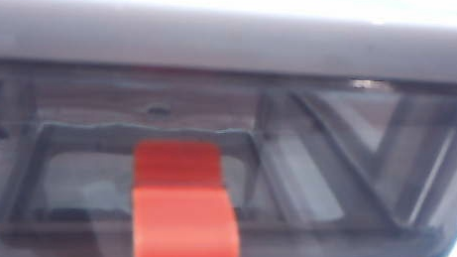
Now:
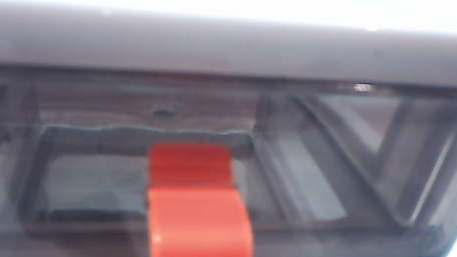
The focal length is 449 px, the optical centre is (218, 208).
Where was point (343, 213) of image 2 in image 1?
[341, 214]
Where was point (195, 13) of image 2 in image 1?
[180, 4]
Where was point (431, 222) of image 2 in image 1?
[431, 224]
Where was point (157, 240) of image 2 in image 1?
[139, 242]
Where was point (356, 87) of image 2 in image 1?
[355, 83]
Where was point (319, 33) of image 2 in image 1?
[311, 25]
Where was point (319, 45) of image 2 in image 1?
[311, 38]
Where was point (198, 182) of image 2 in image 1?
[186, 181]
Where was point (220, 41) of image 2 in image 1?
[207, 33]
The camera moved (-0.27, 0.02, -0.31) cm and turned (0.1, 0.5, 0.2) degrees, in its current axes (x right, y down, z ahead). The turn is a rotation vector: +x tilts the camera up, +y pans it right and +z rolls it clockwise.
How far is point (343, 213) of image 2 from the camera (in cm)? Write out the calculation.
In image 1: (341, 214)
Lens distortion: small
Without the rotation = (341, 214) rotated by (-0.1, -0.5, -0.2) degrees = (337, 214)
Disparity in x = 337 − 343 = -6 px, too small to triangulate
Depth ≈ 9.5 cm
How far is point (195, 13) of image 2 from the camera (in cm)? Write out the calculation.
In image 1: (180, 4)
Lens distortion: small
Without the rotation = (180, 4) rotated by (-0.1, -0.5, -0.2) degrees = (175, 5)
Disparity in x = 175 − 195 = -20 px
Pixels from centre = 175 − 218 = -43 px
Depth = (focal length × move right − pixels from centre × move ahead) / disparity = (449 × (-0.27) − (-43) × (-0.31)) / (-20) = (-121.23 − 13.33) / (-20) = -134.56 / (-20) = 6.7 cm
